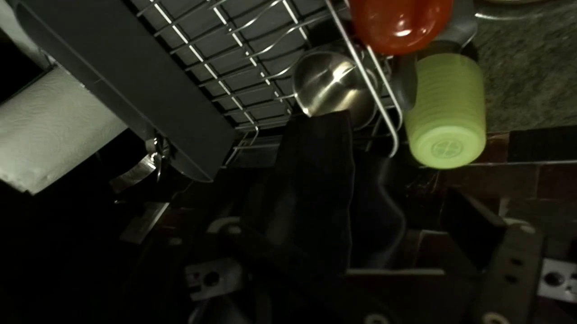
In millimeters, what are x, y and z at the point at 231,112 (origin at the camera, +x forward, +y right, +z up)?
(527, -95, 82)

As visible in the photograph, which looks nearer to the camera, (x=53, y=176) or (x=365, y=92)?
(x=365, y=92)

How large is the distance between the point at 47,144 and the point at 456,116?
1.800 feet

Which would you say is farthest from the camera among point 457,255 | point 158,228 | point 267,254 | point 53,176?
point 158,228

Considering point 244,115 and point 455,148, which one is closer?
point 455,148

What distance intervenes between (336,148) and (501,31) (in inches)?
7.35

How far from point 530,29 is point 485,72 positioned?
0.182ft

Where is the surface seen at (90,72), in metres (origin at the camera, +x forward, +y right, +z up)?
(0.417, -0.253, 0.115)

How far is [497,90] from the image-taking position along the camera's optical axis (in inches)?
13.96

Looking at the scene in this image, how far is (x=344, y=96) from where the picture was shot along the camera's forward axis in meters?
0.352

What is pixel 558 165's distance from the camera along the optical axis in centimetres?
33.5

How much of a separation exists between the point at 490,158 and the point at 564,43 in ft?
0.442

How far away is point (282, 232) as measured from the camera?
368mm

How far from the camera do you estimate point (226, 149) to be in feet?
1.759

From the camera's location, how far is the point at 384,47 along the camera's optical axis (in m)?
0.213

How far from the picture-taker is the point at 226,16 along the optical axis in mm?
392

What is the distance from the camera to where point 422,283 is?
0.092 metres
